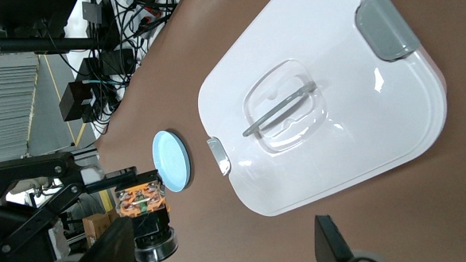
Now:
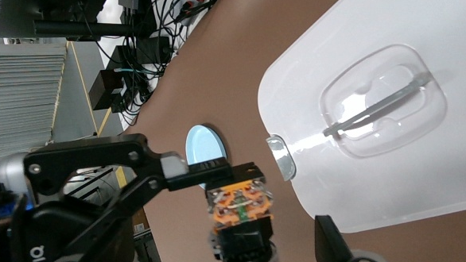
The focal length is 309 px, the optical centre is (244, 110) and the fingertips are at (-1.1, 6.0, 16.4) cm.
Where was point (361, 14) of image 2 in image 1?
[267, 35]
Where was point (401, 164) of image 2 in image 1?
[303, 156]
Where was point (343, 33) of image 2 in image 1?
[255, 50]
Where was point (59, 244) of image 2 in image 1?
[2, 236]
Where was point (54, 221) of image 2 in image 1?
out of view
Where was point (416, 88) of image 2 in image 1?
[304, 94]
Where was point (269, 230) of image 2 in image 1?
[167, 219]
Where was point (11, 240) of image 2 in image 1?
out of view
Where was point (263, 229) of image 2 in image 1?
[161, 218]
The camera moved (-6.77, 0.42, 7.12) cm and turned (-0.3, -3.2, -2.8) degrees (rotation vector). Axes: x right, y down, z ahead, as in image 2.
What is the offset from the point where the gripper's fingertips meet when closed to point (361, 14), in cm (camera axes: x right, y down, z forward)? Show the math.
In image 1: (267, 35)
Lens distortion: small
Without the rotation = (267, 35) rotated by (0.3, 3.2, 2.8) degrees = (288, 34)
Shift in x = 288 − 361 = -73 px
Pixels from centre = 288 − 244 = 44 px
Depth = (focal length × move right − pixels from centre × move ahead) ÷ shift = (309 × (-6.77) − 44 × 7.12) ÷ (-73) = (-2091.93 − 313.28) ÷ (-73) = -2405.21 ÷ (-73) = 32.9 cm
Right of the camera ≈ 12.6 cm
Down from the camera ≈ -10.3 cm
Offset = (right, down, depth) − fingertips = (12.6, -10.3, 32.9) − (-1.1, 6.0, 16.4) = (13.7, -16.3, 16.5) cm
Between the fingers? no
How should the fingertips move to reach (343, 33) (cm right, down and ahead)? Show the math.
In image 1: (255, 50)
Lens distortion: small
Without the rotation = (255, 50) rotated by (0.3, 3.2, 2.8) degrees = (275, 49)
Shift in x = 275 − 343 = -68 px
Pixels from centre = 275 − 244 = 31 px
Depth = (focal length × move right − pixels from centre × move ahead) ÷ shift = (309 × (-6.77) − 31 × 7.12) ÷ (-68) = (-2091.93 − 220.72) ÷ (-68) = -2312.65 ÷ (-68) = 34.0 cm
Right of the camera = (x − centre x) × depth ÷ focal length = (343 − 244) × 34.0 ÷ 309 = 10.9 cm
Down from the camera = (y − centre y) × depth ÷ focal length = (33 − 110) × 34.0 ÷ 309 = -8.5 cm
Offset = (right, down, depth) − fingertips = (10.9, -8.5, 34.0) − (-1.1, 6.0, 16.4) = (12.0, -14.5, 17.6) cm
Between the fingers? no
